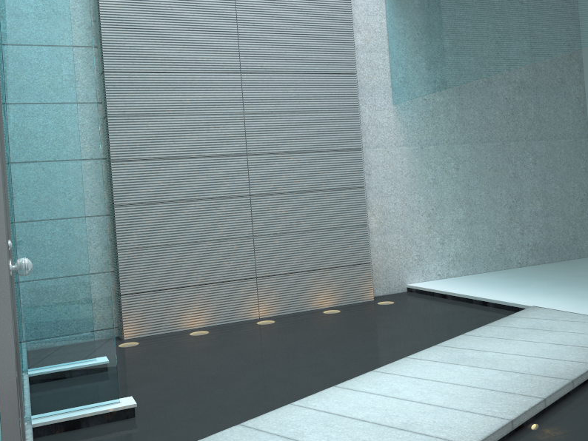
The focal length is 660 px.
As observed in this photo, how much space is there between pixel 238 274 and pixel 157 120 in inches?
50.0

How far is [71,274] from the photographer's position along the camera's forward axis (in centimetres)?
285

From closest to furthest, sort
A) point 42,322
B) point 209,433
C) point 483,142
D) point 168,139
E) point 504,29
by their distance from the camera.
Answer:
point 209,433, point 42,322, point 504,29, point 168,139, point 483,142

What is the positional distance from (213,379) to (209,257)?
154 centimetres

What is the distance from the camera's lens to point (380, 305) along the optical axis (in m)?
5.15

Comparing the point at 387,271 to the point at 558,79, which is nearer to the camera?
the point at 387,271

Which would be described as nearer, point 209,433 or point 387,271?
point 209,433

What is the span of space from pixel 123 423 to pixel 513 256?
14.4ft

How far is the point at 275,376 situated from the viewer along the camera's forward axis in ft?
11.0

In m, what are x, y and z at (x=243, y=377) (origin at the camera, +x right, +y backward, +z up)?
(-0.26, -3.39, -0.80)

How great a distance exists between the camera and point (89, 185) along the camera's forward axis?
9.45 feet

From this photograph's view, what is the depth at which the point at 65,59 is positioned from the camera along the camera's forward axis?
283cm

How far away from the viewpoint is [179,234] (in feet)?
15.6

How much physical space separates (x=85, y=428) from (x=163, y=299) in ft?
6.31

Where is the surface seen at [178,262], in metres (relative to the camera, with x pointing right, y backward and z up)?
(-0.82, -4.76, -0.30)

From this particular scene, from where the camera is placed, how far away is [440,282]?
5.69 m

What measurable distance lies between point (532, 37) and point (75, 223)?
2.97 m

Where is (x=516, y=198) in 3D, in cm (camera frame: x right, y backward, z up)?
(212, -618, 21)

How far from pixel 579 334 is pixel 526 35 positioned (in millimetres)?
1903

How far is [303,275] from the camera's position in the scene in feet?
16.9

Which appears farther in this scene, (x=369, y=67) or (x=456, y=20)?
(x=369, y=67)

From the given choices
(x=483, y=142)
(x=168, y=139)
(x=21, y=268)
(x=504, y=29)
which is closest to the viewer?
(x=21, y=268)

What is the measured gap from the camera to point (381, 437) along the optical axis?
7.41ft
